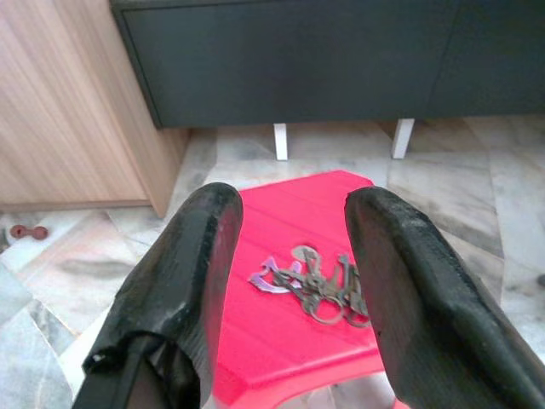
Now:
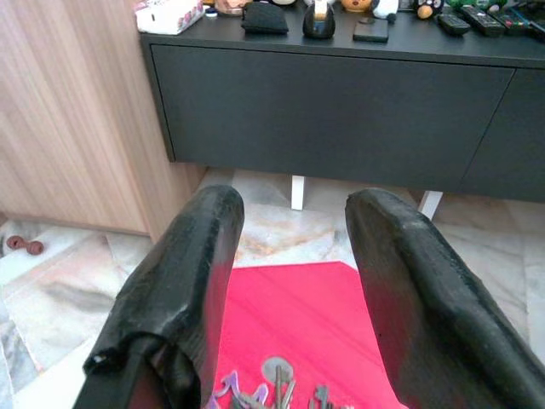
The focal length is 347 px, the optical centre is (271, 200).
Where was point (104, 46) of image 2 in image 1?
[81, 16]
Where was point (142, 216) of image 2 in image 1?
[142, 186]
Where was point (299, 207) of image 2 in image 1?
[284, 157]
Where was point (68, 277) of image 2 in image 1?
[79, 253]
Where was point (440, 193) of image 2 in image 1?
[412, 121]
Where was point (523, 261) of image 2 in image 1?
[490, 173]
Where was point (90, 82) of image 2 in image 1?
[75, 53]
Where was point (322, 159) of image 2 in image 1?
[301, 104]
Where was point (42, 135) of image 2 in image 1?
[31, 116]
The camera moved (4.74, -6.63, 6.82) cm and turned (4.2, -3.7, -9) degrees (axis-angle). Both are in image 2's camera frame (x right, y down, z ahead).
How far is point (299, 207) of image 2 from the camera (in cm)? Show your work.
In image 1: (284, 157)
Lens distortion: small
With the camera's turn undone = (284, 157) rotated by (-4.2, 3.7, 9) degrees = (311, 187)
Shift in y = 187 - 207 = -20 px
Pixels from centre = 187 - 200 = -13 px
Depth = (focal length * move down - pixels from centre * move ahead) / shift = (347 * (-6.63) - (-13) * 6.82) / (-20) = (-2300.61 - (-88.66)) / (-20) = -2211.95 / (-20) = 110.6 cm
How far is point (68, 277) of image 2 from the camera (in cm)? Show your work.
In image 1: (79, 253)
Lens distortion: small
With the camera's turn undone = (79, 253) rotated by (-4.2, 3.7, 9) degrees = (98, 249)
Shift in x = 98 - 68 = 30 px
Pixels from centre = 98 - 271 = -173 px
Depth = (focal length * move right - pixels from centre * move ahead) / shift = (347 * 4.74 - (-173) * 6.82) / 30 = (1644.78 - (-1179.86)) / 30 = 2824.64 / 30 = 94.2 cm
